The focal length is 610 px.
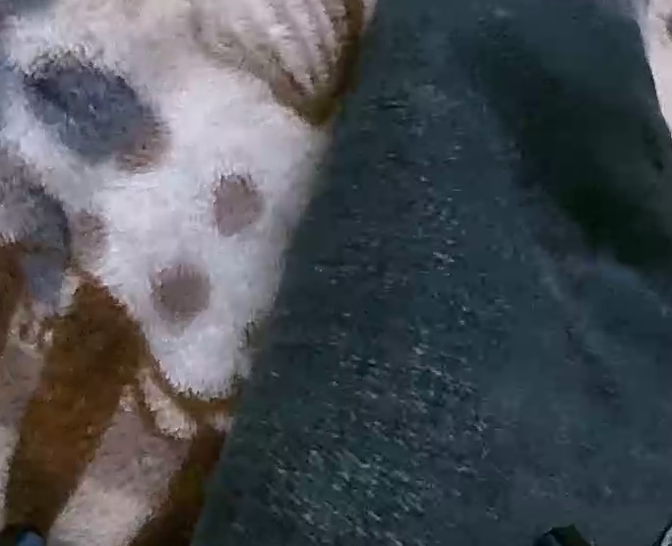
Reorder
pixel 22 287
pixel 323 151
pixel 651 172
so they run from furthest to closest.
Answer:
pixel 651 172 → pixel 323 151 → pixel 22 287

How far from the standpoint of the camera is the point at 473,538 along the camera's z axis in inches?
3.86

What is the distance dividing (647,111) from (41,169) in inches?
5.81

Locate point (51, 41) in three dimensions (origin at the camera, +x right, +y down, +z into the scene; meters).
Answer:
(-0.042, -0.037, 0.081)

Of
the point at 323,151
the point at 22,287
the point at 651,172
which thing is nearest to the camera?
the point at 22,287

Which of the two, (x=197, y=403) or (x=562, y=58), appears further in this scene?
(x=562, y=58)

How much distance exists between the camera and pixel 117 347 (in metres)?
0.09

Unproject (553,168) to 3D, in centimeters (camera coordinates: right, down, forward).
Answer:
(4.9, -2.4, 12.9)

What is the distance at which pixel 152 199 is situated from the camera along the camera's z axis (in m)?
0.09

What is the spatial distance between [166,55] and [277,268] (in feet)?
0.14

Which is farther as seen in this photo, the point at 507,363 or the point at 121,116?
the point at 507,363

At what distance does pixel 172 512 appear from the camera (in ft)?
0.32

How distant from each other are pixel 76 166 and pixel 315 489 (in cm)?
6.2

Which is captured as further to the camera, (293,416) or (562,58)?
(562,58)

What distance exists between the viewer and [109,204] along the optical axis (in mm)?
88

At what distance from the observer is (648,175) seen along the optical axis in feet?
0.47

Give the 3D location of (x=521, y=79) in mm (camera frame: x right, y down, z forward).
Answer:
(41, -43, 123)

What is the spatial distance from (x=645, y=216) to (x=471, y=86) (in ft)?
0.21

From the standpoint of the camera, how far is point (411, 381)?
0.326ft

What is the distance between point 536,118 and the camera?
12.6 centimetres

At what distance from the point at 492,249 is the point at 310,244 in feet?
0.12

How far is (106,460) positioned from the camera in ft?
0.29

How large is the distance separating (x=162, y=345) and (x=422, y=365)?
0.04 metres
